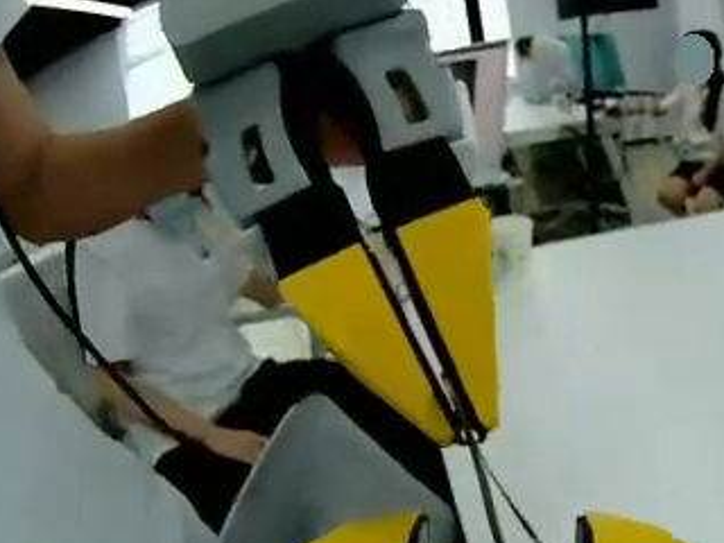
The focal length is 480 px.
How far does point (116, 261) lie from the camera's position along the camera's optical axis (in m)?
0.821

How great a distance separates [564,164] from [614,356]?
2.342 metres

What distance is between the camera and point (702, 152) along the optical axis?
175.3cm

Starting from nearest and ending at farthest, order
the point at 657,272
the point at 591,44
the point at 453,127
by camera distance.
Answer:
the point at 453,127 → the point at 657,272 → the point at 591,44

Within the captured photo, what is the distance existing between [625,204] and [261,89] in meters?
2.526

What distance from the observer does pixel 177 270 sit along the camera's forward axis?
2.851 feet

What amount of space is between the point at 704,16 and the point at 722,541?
435.8cm

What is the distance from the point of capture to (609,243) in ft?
2.363

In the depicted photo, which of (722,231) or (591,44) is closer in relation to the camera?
(722,231)

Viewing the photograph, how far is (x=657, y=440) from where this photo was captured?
341 millimetres

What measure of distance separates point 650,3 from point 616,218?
4.076ft

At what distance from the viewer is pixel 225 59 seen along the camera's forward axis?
0.436ft

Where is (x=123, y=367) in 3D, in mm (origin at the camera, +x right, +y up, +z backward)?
(-467, -170, -825)

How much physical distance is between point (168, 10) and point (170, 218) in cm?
85.4

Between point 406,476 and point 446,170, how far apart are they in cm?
28.6

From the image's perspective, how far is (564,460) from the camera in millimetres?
361

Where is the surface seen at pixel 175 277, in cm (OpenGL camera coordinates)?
(-35.8, -0.8, -86.3)

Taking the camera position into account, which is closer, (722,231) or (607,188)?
(722,231)

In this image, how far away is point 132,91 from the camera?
4.556 m

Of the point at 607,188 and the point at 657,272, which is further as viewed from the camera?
the point at 607,188

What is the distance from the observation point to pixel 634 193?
220.7 centimetres

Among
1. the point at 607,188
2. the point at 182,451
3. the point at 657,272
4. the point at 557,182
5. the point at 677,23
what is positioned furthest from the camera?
the point at 677,23

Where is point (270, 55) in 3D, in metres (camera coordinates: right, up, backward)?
(-0.032, 0.066, -0.138)
